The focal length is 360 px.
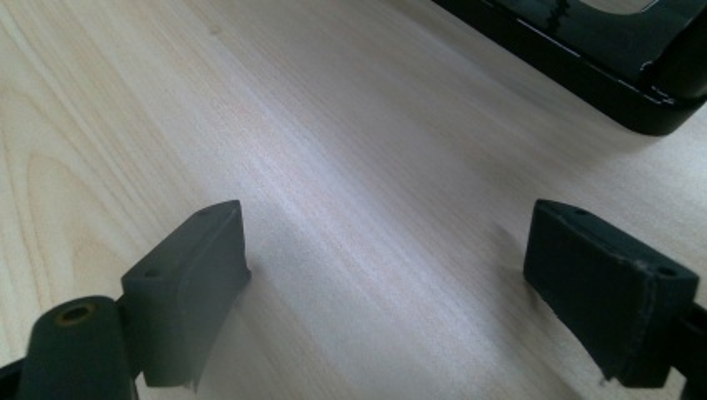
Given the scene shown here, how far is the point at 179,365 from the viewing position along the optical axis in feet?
0.207

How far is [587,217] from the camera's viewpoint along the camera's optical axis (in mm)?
78

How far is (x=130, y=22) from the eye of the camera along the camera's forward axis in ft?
0.521

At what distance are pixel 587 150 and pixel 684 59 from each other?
0.115 ft

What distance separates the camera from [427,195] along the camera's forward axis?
114 millimetres

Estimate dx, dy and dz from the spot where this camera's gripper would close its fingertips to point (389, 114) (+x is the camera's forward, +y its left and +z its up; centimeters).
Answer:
(1.8, -0.4, 3.7)

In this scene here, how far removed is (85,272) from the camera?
0.104 meters

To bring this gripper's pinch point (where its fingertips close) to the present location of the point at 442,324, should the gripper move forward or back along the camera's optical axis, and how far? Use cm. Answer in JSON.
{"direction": "back", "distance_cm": 1.7}

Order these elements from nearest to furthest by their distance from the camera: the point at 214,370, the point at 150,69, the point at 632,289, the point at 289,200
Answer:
the point at 632,289 → the point at 214,370 → the point at 289,200 → the point at 150,69

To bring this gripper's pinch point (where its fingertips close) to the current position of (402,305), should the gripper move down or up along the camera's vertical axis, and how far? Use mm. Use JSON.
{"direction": "down", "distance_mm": 22}

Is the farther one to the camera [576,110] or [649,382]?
[576,110]

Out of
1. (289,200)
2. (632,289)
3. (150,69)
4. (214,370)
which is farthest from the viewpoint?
(150,69)

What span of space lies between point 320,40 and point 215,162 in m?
0.069

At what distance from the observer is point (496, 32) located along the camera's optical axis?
145 millimetres

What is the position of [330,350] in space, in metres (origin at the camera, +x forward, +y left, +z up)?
(0.093, 0.006, -0.039)

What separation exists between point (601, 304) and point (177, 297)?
0.076 meters

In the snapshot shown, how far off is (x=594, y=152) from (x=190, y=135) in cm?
13.9

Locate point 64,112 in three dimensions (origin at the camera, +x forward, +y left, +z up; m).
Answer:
(0.134, 0.108, 0.033)

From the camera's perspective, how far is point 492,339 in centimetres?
9.3

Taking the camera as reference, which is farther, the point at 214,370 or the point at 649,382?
the point at 214,370

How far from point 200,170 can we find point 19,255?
57 millimetres

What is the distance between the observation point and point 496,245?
106mm

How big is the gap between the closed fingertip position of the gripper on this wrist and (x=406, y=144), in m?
0.029

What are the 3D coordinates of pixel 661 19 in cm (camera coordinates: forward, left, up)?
(13.1, -11.2, 6.6)

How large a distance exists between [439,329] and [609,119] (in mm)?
98

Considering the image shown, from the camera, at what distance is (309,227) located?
0.110 meters

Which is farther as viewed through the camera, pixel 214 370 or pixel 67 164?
pixel 67 164
